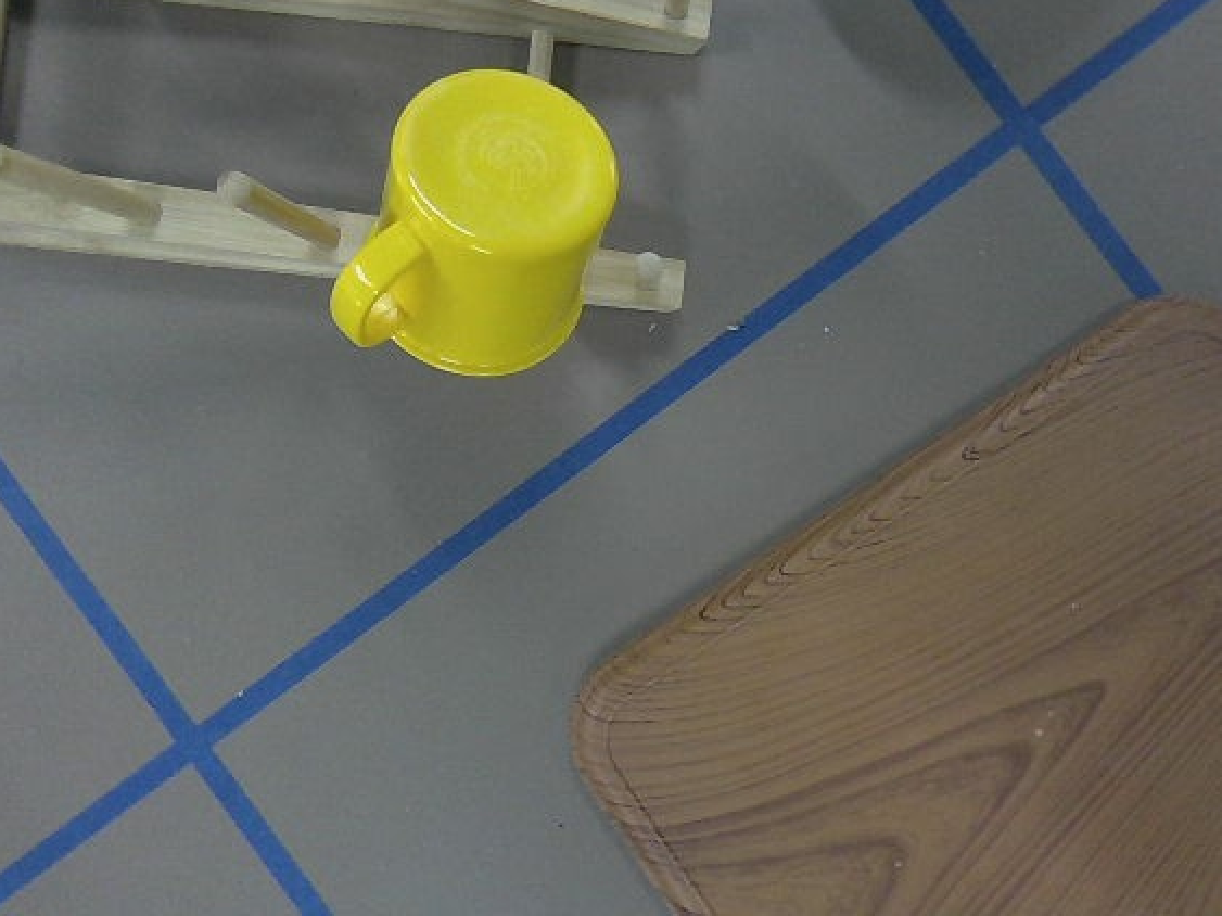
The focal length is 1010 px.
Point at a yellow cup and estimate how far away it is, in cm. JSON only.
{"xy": [467, 270], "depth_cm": 28.4}
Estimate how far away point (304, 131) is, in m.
0.390
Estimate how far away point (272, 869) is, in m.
0.386
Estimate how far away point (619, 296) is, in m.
0.367
